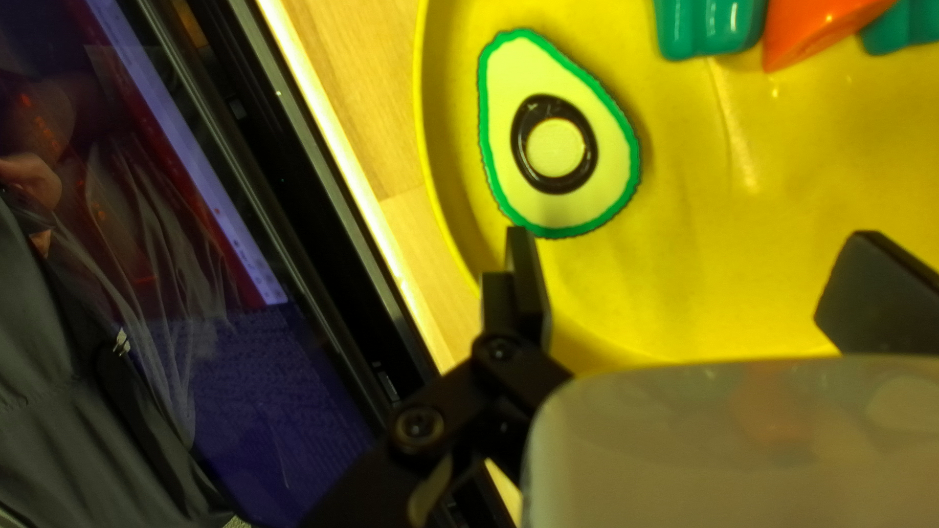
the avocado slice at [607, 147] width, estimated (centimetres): 4.6
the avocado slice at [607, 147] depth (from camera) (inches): 6.5
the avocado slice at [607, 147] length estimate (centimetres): 6.5
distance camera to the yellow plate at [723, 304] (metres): 0.208
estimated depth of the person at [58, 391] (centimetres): 47.5
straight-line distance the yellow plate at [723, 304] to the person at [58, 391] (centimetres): 55.6
